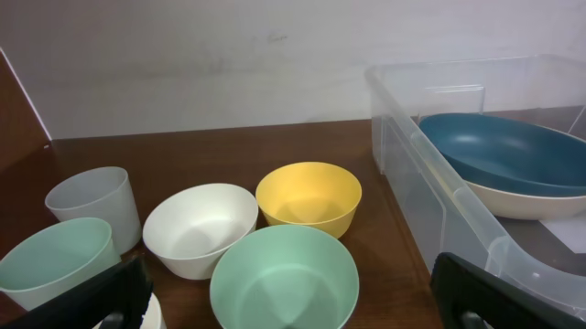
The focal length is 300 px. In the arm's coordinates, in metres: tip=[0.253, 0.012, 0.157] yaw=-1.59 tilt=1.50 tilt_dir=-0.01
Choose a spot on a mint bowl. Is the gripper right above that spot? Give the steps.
Mint bowl: pixel (285, 283)
Spot straight below the gripper: below the picture
Error right in the picture ≈ -0.019 m
Error up in the picture ≈ 0.122 m
Picture right, in the arm's axes = (cos(yaw), sin(yaw)) = (cos(-1.59), sin(-1.59)) = (-0.019, -1.000)
Picture up, in the arm's axes = (-sin(yaw), cos(yaw)) = (1.000, -0.019)
Move = error right * picture right + error up * picture up = -0.019 * (-0.019, -1.000) + 0.122 * (1.000, -0.019) = (0.122, 0.017) m
Goal = tip + move = (0.253, 0.012) + (0.122, 0.017) = (0.375, 0.029) m
Distance to move = sqrt(0.122^2 + 0.017^2) = 0.123 m
Lined up (within 0.02 m)? 0.123 >= 0.02, so no
